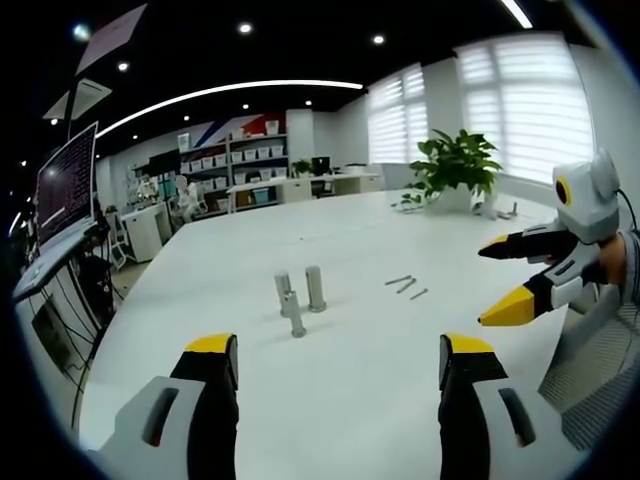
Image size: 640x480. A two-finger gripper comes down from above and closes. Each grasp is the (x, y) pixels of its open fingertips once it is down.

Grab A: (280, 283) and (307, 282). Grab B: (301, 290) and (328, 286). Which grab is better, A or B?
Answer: B

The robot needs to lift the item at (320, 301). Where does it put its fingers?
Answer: [[300, 290], [329, 287]]

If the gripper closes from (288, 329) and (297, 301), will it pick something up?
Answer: Yes

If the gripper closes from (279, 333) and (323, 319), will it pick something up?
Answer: No

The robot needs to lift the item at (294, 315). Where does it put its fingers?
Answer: [[279, 325], [304, 303]]

